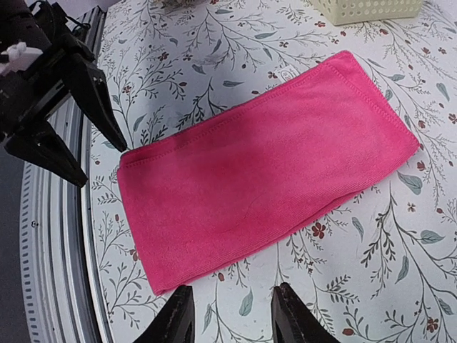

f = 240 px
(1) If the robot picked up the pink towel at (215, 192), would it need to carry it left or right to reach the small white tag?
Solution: Right.
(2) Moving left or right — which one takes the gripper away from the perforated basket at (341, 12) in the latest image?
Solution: Left.
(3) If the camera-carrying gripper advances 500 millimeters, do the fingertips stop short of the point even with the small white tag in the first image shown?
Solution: No.
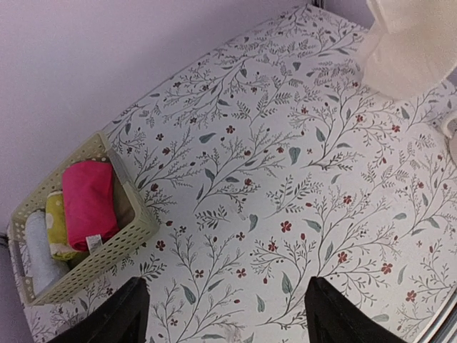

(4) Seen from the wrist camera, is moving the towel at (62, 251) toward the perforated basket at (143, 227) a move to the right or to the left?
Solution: Right.
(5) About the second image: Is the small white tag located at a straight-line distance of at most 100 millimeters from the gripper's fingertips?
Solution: No.
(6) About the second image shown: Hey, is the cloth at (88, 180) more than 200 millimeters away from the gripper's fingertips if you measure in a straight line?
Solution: Yes.
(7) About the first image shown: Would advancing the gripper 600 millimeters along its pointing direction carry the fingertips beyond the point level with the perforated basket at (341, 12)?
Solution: Yes.
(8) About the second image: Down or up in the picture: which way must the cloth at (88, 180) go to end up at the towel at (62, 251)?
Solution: Down.
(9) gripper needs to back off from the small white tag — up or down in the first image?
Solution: Down.
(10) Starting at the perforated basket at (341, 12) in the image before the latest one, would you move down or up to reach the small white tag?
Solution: Down.
